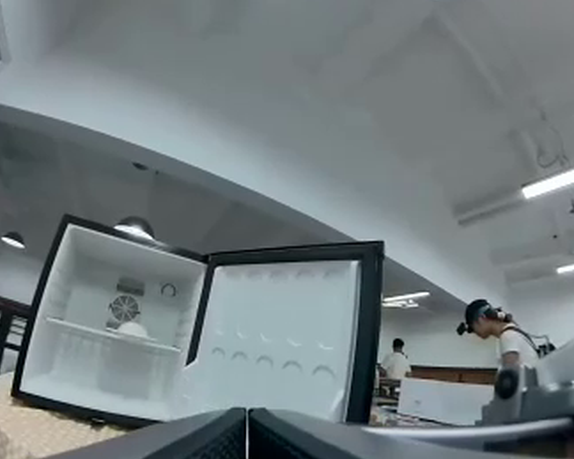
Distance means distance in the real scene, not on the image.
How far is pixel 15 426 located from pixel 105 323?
40.5cm

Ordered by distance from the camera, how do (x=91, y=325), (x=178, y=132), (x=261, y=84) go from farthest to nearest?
(x=261, y=84), (x=178, y=132), (x=91, y=325)

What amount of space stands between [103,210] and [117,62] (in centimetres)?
255.7

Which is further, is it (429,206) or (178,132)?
(429,206)

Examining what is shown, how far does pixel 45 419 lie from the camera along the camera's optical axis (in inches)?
12.92

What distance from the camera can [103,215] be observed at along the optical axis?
11.954 feet

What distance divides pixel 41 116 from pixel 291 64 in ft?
7.30

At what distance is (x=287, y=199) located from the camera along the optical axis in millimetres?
2180

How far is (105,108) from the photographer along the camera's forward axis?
5.110 ft

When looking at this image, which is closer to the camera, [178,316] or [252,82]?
[178,316]

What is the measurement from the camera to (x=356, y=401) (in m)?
0.37

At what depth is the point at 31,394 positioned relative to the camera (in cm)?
34.7

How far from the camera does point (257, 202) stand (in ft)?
6.97

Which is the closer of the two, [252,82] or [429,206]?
[252,82]

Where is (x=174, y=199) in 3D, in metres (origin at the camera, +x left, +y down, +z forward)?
(1.525, -0.453, 3.505)

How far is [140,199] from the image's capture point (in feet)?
11.46

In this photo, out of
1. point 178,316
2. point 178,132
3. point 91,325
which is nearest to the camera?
point 91,325

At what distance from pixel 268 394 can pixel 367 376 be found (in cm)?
18.6

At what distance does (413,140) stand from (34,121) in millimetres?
3724

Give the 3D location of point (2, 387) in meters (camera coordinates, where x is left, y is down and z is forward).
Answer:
(0.701, 0.366, 0.361)

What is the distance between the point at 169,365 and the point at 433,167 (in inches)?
152.67

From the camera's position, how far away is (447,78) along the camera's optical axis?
253.2 cm

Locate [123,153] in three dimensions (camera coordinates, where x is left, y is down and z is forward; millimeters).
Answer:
(1098, -568, 1641)
